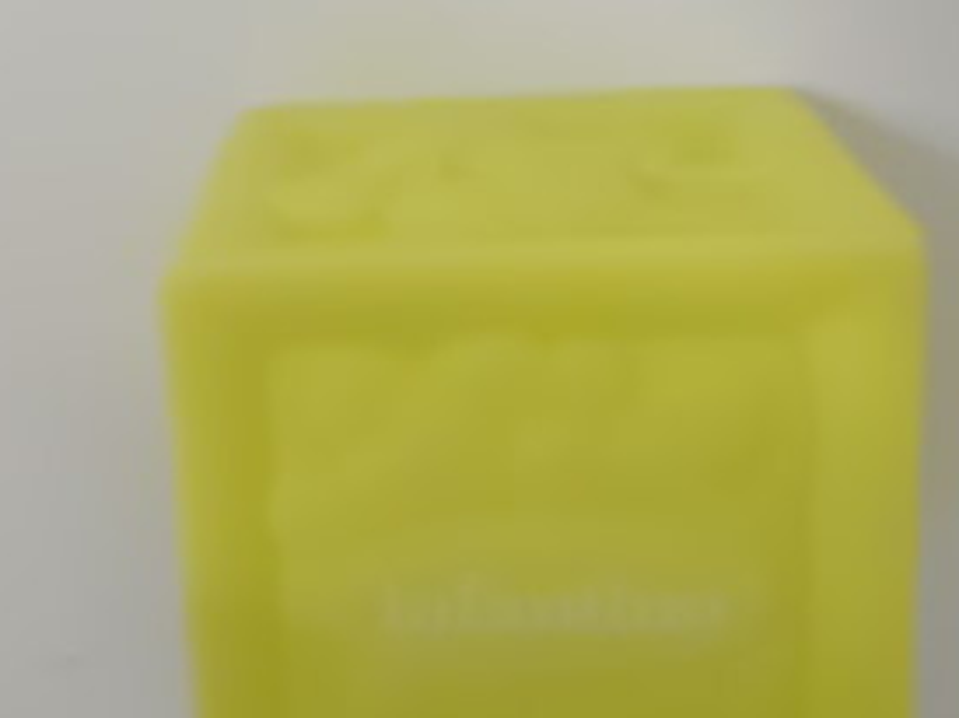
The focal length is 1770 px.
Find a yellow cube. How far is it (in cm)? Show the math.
Location: (547, 380)
Opposite edges: (185, 527), (916, 497)
Size in pixels = sqrt((916 - 185)^2 + (527 - 497)^2) = 732 px
Actual size: about 5.4 cm
Distance = focal length * actual size / size in pixels = 1770 * 5.4 / 732 = 13.1 cm
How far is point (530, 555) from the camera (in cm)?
13.0
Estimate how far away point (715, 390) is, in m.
0.127
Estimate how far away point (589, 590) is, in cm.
13.1
